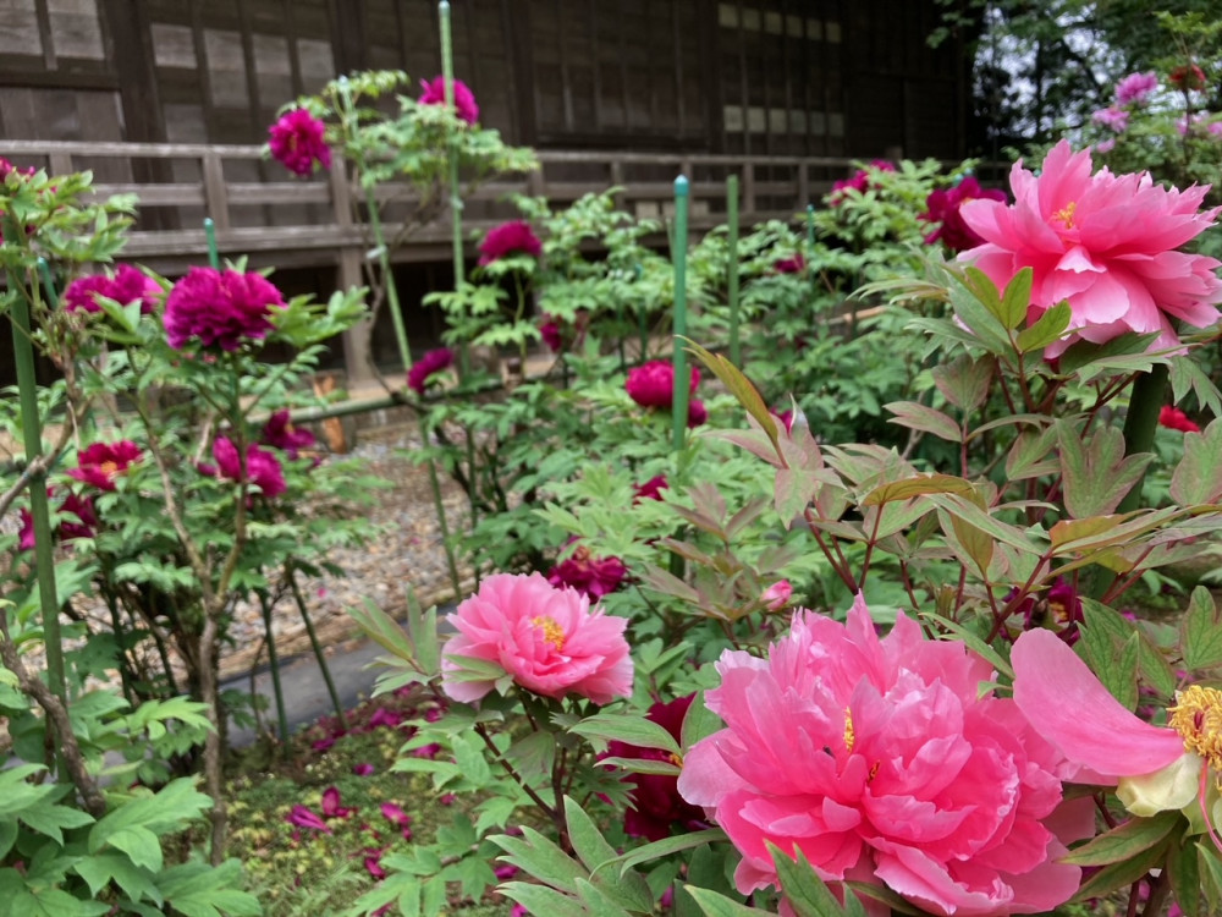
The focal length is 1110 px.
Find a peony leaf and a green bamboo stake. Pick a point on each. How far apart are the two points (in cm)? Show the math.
Peony leaf: pixel (1124, 840), depth ≈ 65.9 cm
Green bamboo stake: pixel (681, 314), depth ≈ 154.9 cm
Difference across the image ≈ 47.3 cm
Depth difference = 154.9 - 65.9 = 89.0 cm
Distance = sqrt(difference across the image^2 + depth difference^2) = sqrt(47.3^2 + 89.0^2) = 100.8 cm
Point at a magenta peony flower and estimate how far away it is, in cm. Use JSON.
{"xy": [537, 642], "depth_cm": 93.9}
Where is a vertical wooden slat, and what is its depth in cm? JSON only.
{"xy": [215, 191], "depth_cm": 448.9}
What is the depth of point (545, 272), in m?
2.549
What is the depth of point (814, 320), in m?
2.683
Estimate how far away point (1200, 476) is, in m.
0.769
